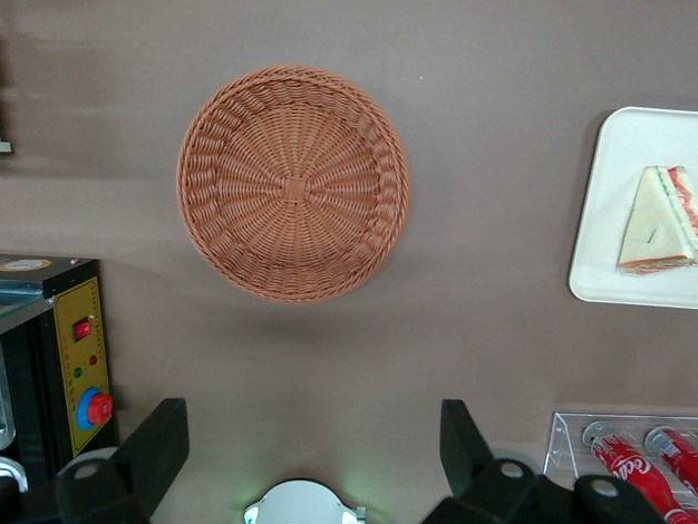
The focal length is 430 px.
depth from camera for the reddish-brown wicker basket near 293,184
The depth is 0.577 m.
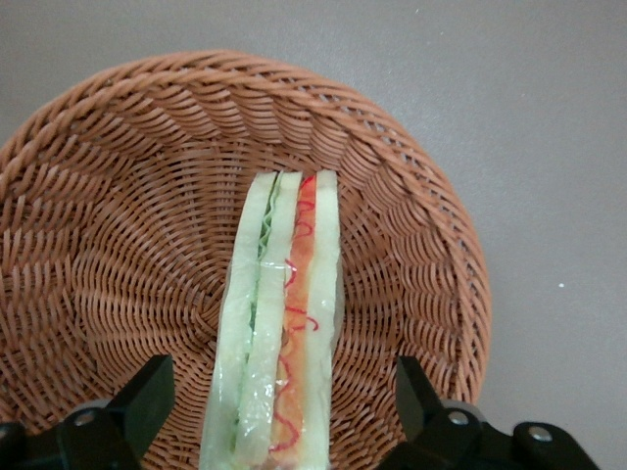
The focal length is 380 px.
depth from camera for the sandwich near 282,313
The depth is 0.163 m.
